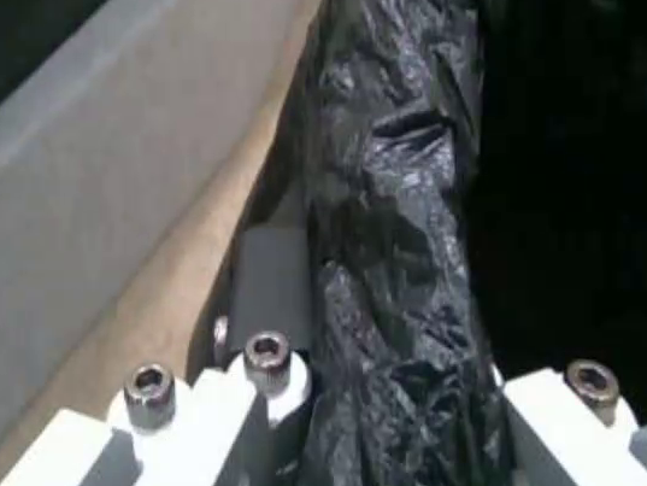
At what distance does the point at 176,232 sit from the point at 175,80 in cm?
11.7

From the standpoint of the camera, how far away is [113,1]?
0.44m

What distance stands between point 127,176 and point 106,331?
0.338ft

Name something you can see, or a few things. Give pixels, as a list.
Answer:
- trash bin (422, 167)

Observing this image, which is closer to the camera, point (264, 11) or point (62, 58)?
point (62, 58)

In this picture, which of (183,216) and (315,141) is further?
(183,216)

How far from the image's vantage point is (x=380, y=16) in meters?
0.12

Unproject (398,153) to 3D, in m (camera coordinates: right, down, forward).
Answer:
(0.013, -0.012, 0.107)

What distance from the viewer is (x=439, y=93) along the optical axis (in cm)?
11.2

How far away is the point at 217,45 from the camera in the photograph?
54.7 cm

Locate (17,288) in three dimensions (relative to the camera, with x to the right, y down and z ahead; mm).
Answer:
(-212, 24, 395)

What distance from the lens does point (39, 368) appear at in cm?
44.3

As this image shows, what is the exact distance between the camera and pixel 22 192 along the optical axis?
372mm

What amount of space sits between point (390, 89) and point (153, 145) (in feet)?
1.36

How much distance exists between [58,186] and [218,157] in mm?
220

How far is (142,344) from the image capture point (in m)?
0.49

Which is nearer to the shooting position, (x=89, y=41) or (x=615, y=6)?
(x=615, y=6)

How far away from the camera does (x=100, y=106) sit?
417 mm
